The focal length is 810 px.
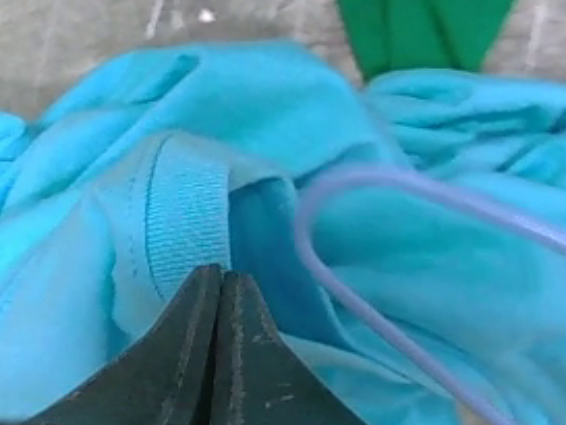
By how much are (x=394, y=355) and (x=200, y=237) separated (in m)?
0.090

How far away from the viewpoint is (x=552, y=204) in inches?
11.22

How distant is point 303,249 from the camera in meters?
0.207

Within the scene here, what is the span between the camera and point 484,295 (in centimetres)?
24.3

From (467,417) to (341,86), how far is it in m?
0.117

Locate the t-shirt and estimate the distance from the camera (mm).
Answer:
(15, 229), 212 mm

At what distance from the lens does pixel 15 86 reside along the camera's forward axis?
276 mm

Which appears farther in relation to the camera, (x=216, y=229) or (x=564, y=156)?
(x=564, y=156)

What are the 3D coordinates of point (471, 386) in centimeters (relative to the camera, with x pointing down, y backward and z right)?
(5.3, -25.2, 5.8)

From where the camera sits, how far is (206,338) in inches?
4.24

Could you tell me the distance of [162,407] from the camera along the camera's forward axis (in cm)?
8.4

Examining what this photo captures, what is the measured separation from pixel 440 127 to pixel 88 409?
0.762ft

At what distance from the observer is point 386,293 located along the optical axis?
24.4cm

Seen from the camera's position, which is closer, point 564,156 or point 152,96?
point 152,96

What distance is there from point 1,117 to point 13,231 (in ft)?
0.142

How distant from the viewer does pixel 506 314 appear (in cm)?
24.2

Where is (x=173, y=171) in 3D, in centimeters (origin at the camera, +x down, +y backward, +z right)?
(-0.9, -17.9, -2.4)
